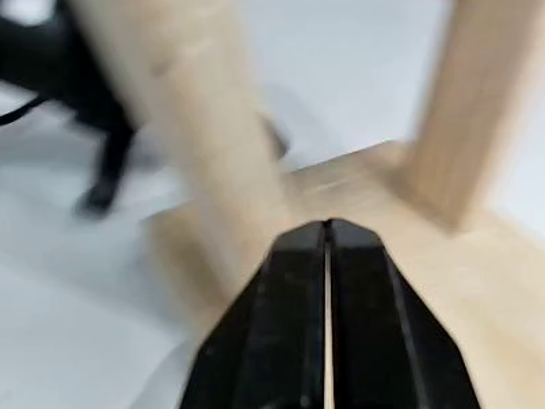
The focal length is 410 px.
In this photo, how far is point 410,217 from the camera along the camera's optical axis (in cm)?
18.9

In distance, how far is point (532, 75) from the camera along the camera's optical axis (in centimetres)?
14.3

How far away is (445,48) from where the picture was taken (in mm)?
160

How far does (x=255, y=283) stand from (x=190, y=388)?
2.0 cm

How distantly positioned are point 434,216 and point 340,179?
0.05 m

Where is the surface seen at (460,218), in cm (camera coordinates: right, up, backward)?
(8.5, -0.6, -18.0)

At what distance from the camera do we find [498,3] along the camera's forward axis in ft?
0.46

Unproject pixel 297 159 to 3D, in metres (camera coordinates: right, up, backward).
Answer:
(0.014, 0.026, -0.233)

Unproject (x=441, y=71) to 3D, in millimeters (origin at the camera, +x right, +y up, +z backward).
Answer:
(69, 55, -165)

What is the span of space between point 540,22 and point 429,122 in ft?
0.18

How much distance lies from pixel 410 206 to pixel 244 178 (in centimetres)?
11.1

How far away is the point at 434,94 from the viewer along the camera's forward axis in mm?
171

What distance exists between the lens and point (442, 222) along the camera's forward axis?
187 mm

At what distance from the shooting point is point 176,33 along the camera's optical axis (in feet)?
0.29

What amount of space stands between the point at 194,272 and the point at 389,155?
12.4cm

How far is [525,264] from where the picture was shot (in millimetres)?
168

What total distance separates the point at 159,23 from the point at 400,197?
0.475ft

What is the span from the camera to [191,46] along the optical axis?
9.2cm
